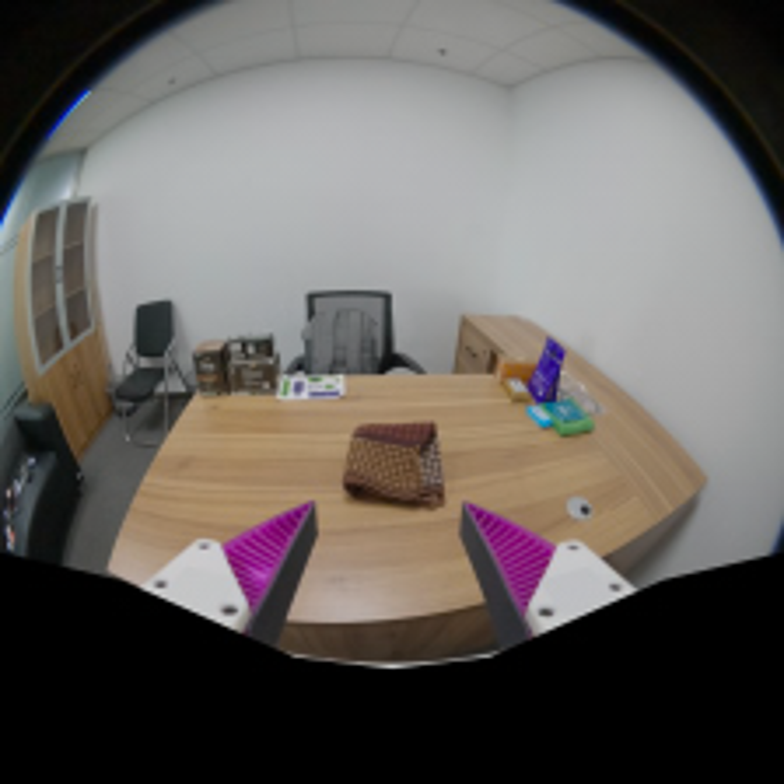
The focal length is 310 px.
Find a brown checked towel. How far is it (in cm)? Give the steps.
Pixel: (386, 460)
Endpoints: (348, 465), (439, 465)
Size in the image = 439 - 348 = 91 px
Real size: about 17.7 cm
Depth = focal length * real size / size in the image = 310 * 17.7 / 91 = 60.3 cm
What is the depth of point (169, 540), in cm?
37.7
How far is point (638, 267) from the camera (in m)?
0.88
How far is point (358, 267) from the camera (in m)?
1.81
